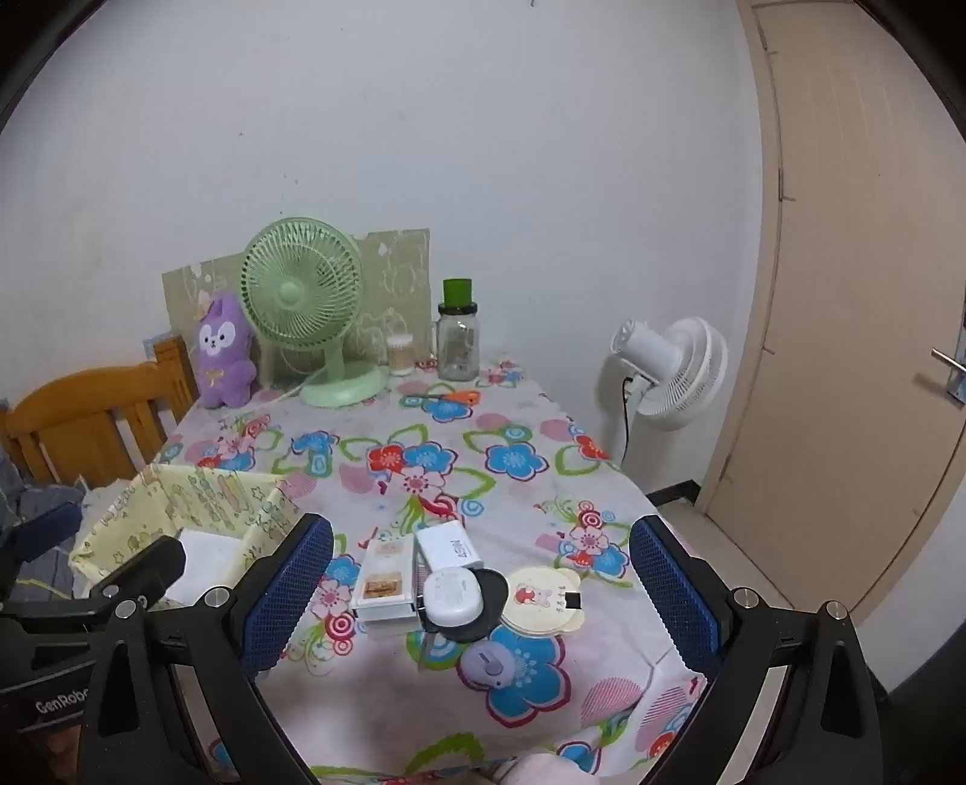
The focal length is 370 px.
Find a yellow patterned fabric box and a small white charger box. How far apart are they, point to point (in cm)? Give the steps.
Yellow patterned fabric box: pixel (243, 505), depth: about 29.7 cm
Small white charger box: pixel (444, 543), depth: about 32.0 cm
Difference in the image plane: about 19.8 cm
Depth difference = 32.0 - 29.7 = 2.3 cm
Total distance = sqrt(difference in the image plane^2 + depth difference^2) = sqrt(19.8^2 + 2.3^2) = 19.9 cm
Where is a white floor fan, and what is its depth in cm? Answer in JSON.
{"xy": [679, 369], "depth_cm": 74.6}
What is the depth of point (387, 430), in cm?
53.9
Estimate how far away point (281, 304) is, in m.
0.474
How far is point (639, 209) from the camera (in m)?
0.765
